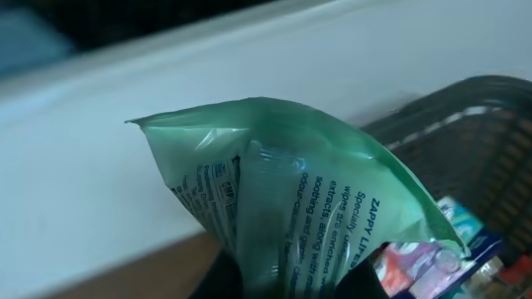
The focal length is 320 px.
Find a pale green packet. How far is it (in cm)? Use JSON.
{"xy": [288, 182], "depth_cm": 7.5}
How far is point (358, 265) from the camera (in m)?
0.069
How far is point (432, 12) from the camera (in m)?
0.530
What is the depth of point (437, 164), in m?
0.476
